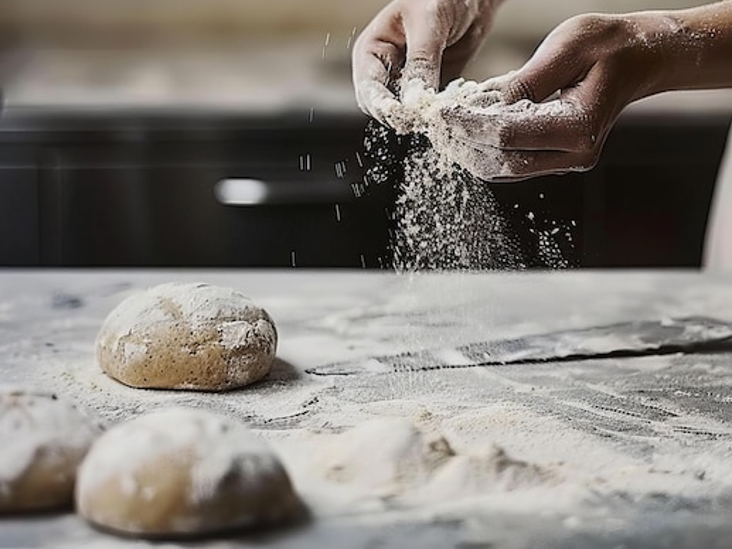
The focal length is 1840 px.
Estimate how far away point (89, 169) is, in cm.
172.1
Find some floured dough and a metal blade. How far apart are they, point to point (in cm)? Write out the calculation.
Floured dough: at (184, 478), depth ≈ 81.4 cm
Metal blade: at (558, 347), depth ≈ 107.8 cm
Offset in the image plane ≈ 18.3 cm
Depth offset = 107.8 − 81.4 = 26.4 cm
Total distance = √(offset in the image plane² + depth offset²) = √(18.3² + 26.4²) = 32.1 cm
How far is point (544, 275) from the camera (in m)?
1.31
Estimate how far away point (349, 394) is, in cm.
99.9
